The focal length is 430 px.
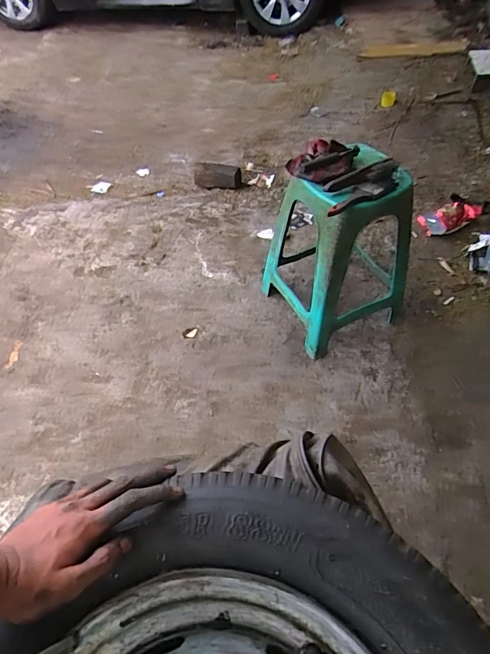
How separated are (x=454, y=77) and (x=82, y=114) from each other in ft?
6.617

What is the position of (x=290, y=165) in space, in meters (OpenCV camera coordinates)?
(0.109, -0.388, 1.043)

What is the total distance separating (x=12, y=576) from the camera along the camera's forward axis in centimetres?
33.3

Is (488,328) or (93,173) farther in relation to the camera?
(93,173)

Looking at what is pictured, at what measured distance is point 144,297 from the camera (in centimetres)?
143.5

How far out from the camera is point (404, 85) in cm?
228.6

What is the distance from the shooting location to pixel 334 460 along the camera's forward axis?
513 millimetres

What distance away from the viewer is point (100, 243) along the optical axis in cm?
163.7

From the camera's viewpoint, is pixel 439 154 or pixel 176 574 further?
pixel 439 154

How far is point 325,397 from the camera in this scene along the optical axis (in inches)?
46.80

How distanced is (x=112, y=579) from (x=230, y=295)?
1.082 meters

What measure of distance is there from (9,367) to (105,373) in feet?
0.989

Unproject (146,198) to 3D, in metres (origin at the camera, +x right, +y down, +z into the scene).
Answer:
(-0.424, -0.555, 1.875)

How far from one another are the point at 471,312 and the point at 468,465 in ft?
1.622

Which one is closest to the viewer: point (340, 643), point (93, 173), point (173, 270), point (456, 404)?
point (340, 643)

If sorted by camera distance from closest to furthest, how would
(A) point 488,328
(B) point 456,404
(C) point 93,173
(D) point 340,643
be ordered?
(D) point 340,643
(B) point 456,404
(A) point 488,328
(C) point 93,173

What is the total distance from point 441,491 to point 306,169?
837 mm

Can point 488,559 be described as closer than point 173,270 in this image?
Yes

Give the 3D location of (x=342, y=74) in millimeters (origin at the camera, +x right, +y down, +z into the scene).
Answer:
(529, -1371, 2355)

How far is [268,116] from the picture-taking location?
2.219m

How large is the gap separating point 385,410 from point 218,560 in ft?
2.910

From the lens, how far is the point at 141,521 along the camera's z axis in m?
0.388

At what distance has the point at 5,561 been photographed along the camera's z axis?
0.340m
